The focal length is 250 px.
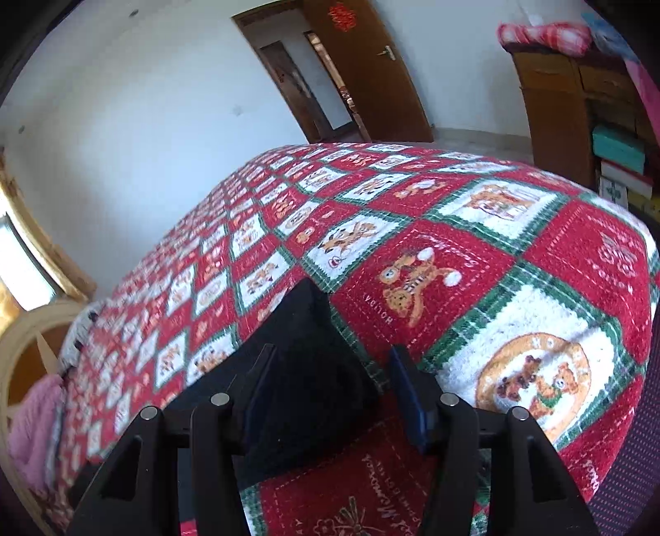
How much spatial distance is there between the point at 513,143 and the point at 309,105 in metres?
3.158

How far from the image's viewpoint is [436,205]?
190 millimetres

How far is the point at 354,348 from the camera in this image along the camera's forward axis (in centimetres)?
13.7

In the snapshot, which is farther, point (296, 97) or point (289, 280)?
point (296, 97)

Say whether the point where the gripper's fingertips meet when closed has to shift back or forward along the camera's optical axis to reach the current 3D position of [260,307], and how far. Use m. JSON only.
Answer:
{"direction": "forward", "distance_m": 0.133}

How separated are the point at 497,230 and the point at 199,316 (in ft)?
1.275

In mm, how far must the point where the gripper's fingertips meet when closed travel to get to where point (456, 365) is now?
62

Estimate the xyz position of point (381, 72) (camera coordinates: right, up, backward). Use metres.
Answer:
(0.448, 1.957, -1.706)

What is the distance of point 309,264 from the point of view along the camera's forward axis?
243mm

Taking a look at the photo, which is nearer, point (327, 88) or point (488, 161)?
point (488, 161)

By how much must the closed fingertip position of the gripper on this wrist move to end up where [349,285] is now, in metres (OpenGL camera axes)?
(0.010, 0.035, -0.051)

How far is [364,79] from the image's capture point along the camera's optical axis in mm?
1941

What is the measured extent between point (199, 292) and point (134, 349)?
10.24 inches

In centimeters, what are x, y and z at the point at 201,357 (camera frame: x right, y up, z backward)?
(-14.9, -8.4, -25.3)

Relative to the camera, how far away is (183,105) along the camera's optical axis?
1558mm

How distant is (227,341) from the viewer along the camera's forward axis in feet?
0.820

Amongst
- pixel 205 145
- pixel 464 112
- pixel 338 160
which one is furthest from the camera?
pixel 205 145

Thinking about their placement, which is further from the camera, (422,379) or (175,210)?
(175,210)

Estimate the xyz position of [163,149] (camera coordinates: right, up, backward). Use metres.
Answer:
(-1.533, 1.218, -1.668)

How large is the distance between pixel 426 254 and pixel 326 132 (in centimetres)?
419.9

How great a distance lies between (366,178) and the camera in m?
0.371

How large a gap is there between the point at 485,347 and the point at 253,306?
0.237m

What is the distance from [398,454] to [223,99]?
259.9 centimetres

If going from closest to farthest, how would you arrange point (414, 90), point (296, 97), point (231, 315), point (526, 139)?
point (231, 315), point (526, 139), point (414, 90), point (296, 97)

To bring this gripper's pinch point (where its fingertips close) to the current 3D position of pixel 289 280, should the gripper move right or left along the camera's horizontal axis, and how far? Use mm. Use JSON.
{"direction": "left", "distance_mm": 45}

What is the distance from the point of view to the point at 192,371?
24.2 cm

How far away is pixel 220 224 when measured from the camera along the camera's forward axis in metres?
0.643
